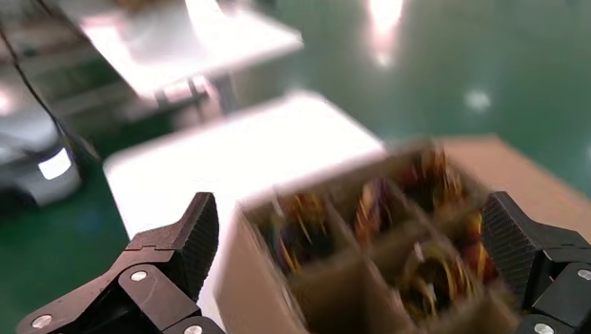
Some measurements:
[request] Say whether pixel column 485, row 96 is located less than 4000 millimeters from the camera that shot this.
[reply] Yes.
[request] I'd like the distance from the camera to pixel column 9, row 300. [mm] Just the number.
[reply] 1640
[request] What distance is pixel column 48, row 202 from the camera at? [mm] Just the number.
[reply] 2008
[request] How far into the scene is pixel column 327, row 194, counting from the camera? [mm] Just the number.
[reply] 476
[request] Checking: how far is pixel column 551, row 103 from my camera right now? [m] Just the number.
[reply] 2.073
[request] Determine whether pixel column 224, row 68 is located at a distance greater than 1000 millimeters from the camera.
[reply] Yes.
